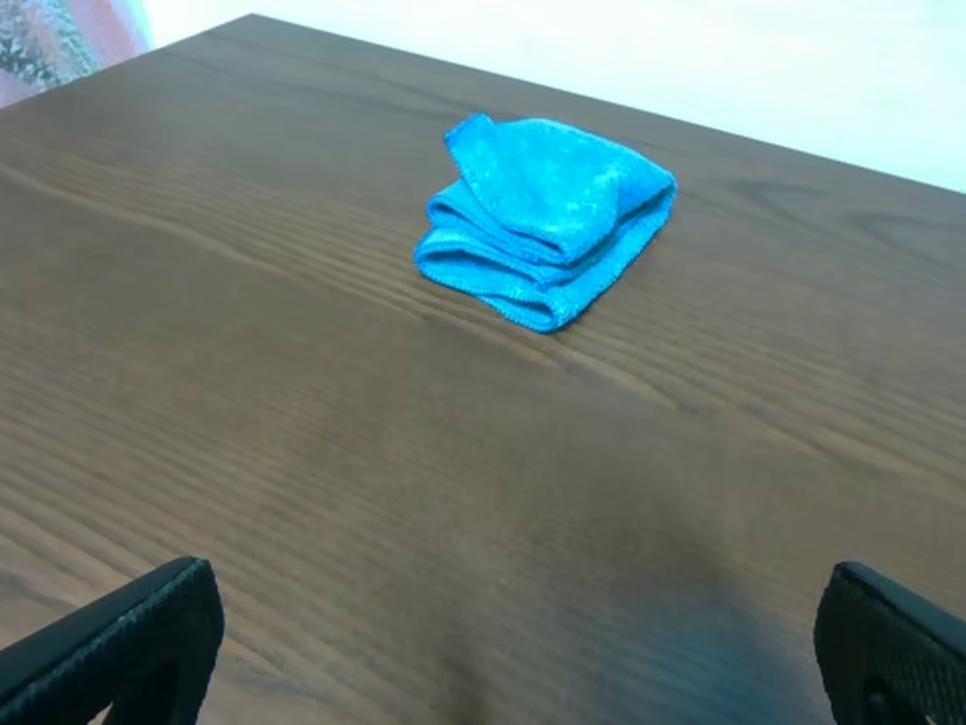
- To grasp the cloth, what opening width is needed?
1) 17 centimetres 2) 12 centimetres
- 2
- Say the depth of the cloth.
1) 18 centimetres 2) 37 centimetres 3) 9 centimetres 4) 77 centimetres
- 2
